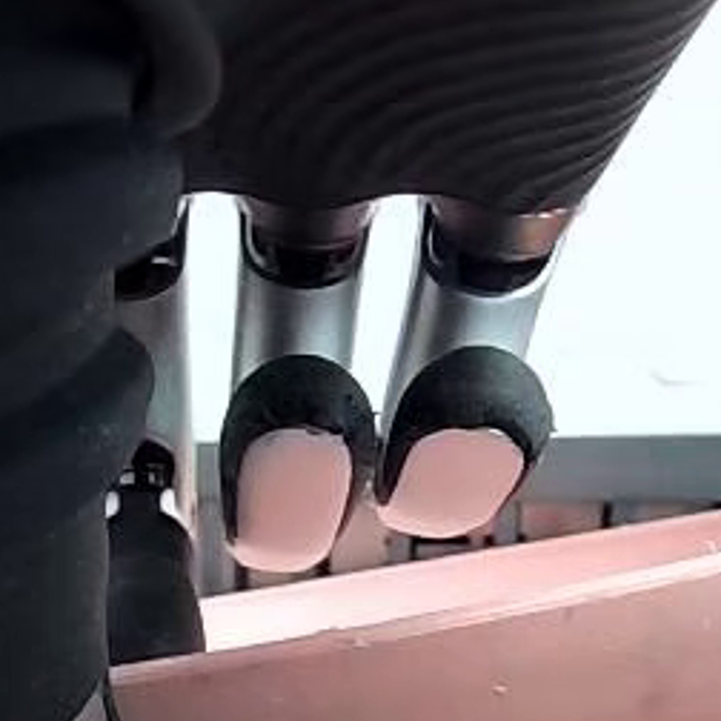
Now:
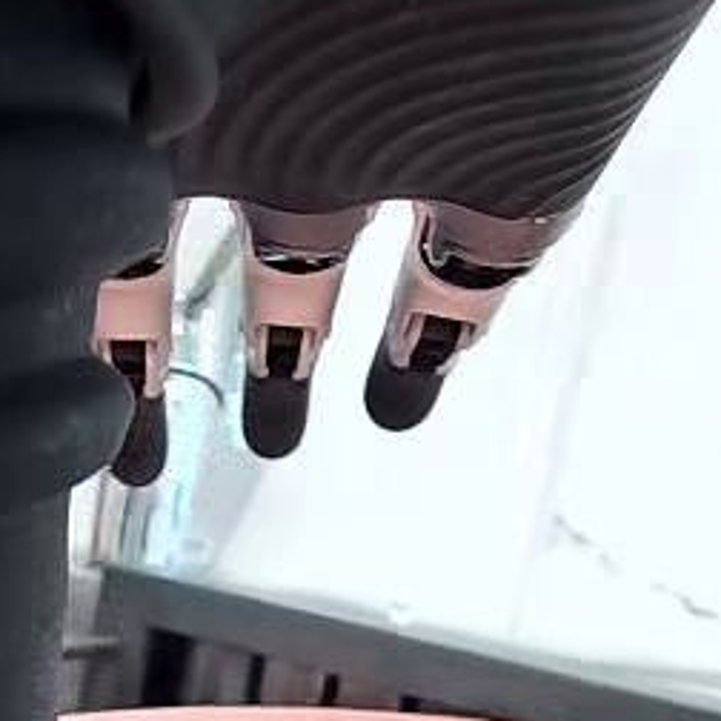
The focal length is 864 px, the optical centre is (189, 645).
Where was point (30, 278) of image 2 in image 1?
on the gripper
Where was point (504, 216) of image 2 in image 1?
on the gripper
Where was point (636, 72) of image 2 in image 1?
on the gripper
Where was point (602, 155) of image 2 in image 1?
on the gripper
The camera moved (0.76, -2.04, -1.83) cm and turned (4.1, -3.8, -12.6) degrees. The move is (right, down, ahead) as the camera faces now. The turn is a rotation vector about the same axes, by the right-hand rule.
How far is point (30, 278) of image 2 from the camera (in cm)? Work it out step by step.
Match in image 1: it moves with the camera, so can't triangulate
Estimated depth ≈ 4.6 cm
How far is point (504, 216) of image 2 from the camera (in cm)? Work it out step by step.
Match in image 1: it moves with the camera, so can't triangulate
Estimated depth ≈ 9.0 cm
